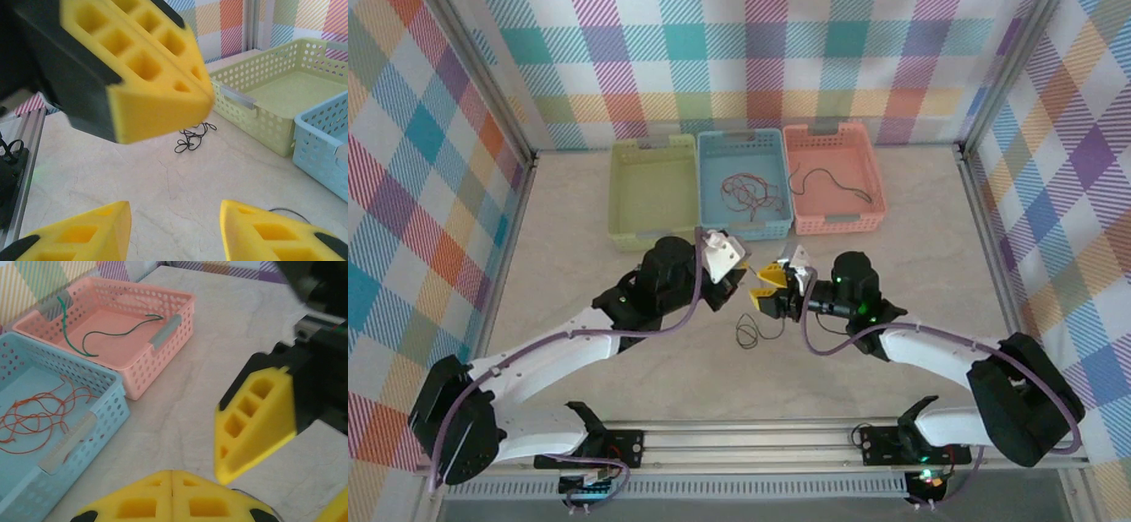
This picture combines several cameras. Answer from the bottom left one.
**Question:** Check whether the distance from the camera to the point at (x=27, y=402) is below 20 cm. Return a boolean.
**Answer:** false

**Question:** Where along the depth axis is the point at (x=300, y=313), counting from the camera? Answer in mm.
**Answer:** 483 mm

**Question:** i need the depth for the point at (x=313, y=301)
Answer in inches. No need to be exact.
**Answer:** 4 in

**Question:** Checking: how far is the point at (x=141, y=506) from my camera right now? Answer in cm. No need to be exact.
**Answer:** 7 cm

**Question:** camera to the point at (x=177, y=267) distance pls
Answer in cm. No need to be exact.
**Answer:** 78 cm

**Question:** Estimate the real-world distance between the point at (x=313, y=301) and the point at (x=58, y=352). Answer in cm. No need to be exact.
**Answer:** 37 cm

